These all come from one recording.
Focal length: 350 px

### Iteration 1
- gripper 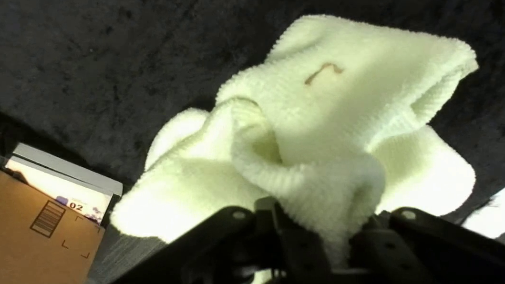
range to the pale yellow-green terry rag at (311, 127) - 132 millimeters.
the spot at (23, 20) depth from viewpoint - 191 millimeters.
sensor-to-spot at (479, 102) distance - 227 millimeters.

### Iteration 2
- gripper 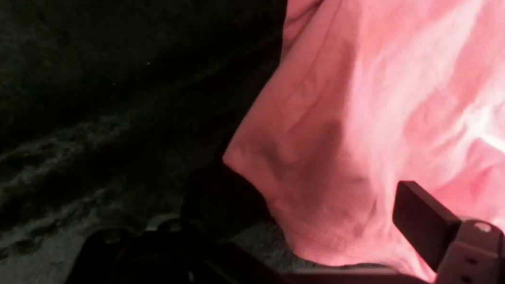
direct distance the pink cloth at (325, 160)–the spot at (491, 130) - 110 millimeters.
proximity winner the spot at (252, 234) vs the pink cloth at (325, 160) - The pink cloth at (325, 160).
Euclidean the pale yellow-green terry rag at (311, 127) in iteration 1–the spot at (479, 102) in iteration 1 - 155 millimeters.

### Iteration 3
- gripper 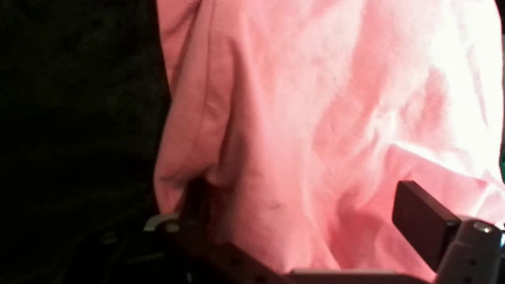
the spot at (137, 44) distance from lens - 142 millimeters.
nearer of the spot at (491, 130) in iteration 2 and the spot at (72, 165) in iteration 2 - The spot at (72, 165) in iteration 2.
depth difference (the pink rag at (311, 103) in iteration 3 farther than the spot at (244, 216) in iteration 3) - 24 millimeters.

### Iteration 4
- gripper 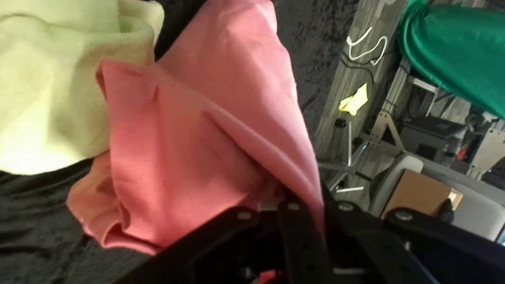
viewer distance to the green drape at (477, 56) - 2385 millimeters.
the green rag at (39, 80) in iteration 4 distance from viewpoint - 235 millimeters.

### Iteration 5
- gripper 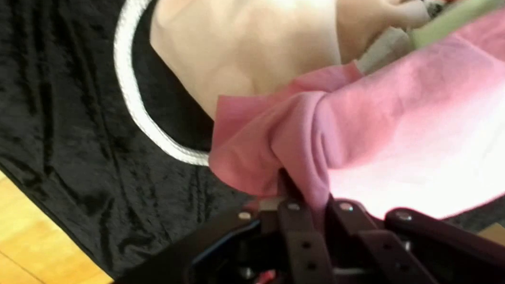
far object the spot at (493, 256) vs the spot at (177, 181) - The spot at (177, 181).
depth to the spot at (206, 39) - 259 millimeters.
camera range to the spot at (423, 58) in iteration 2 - 180 millimeters.
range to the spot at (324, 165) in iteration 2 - 170 millimeters.
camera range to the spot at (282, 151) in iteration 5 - 148 millimeters.
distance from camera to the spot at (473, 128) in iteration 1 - 238 millimeters.
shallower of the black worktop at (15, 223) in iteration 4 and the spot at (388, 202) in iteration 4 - The black worktop at (15, 223) in iteration 4.
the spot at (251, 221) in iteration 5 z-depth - 120 millimeters.
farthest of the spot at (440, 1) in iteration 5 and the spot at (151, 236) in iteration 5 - The spot at (151, 236) in iteration 5.
